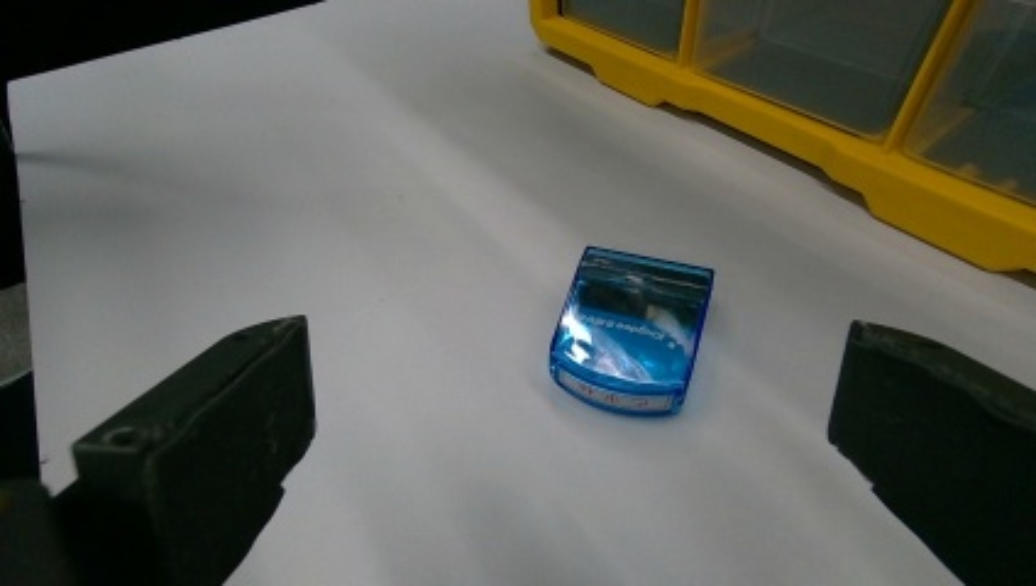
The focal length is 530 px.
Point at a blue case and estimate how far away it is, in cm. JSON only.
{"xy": [634, 330], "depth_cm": 18.0}
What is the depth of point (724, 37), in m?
0.27
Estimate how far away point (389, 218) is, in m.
0.27
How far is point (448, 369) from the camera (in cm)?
20.1
